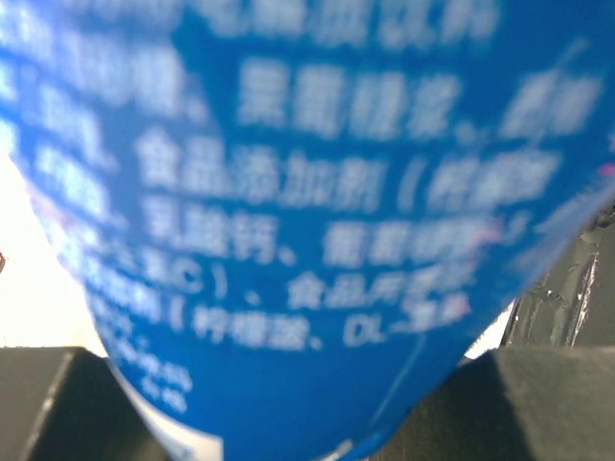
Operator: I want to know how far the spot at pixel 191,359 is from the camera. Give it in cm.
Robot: 5 cm.
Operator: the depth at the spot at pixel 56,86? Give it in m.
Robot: 0.04 m.
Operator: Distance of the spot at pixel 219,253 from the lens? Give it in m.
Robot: 0.04 m.
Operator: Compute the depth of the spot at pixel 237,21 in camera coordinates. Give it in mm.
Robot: 34 mm.
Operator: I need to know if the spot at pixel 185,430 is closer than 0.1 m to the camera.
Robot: Yes.
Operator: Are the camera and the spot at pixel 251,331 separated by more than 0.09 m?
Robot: No.
